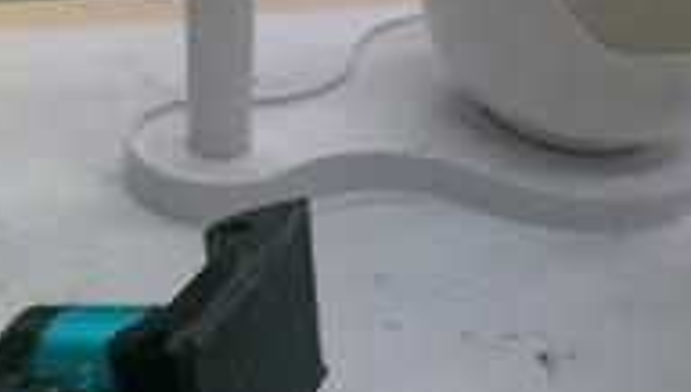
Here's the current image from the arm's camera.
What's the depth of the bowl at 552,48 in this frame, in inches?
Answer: 9.9 inches
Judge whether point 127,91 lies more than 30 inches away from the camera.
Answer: no
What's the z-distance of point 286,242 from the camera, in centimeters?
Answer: 9.8 centimeters
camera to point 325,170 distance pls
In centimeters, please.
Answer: 27.8 centimeters
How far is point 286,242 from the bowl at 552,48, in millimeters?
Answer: 180 millimeters
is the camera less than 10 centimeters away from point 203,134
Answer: no
